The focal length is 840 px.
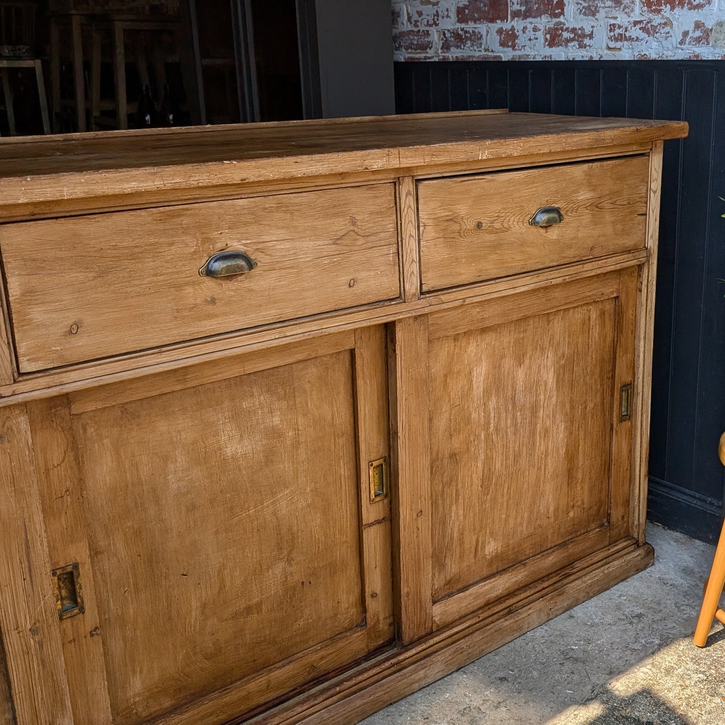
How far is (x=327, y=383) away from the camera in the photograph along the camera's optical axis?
154cm

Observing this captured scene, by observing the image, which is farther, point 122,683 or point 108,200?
point 122,683

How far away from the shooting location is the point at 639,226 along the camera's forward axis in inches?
73.1

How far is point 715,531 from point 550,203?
3.60ft

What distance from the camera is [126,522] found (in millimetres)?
1365

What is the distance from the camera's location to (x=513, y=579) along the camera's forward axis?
6.24ft

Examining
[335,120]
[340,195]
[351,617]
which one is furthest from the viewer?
[335,120]

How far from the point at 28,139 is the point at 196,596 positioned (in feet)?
3.20

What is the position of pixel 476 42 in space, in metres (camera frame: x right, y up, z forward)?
(0.34, 0.95, 2.51)

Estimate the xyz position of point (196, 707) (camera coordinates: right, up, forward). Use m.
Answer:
(-0.29, -0.61, 1.50)

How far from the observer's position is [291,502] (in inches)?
60.8

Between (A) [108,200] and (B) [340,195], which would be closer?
(A) [108,200]

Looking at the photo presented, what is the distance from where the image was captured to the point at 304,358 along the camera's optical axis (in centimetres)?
149

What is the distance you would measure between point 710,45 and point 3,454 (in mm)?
1757

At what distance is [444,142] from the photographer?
1493 millimetres

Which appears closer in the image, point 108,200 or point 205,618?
point 108,200

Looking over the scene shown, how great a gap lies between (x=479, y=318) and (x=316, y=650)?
0.73 m

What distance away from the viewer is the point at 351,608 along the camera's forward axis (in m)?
1.68

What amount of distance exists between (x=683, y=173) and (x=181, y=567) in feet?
4.95

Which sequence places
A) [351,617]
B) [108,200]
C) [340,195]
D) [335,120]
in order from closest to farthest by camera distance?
[108,200], [340,195], [351,617], [335,120]

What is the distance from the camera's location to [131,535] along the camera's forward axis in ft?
4.51

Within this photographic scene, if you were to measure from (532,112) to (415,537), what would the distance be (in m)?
1.30

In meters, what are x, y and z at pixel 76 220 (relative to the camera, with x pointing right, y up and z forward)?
(-0.40, 0.20, 1.16)
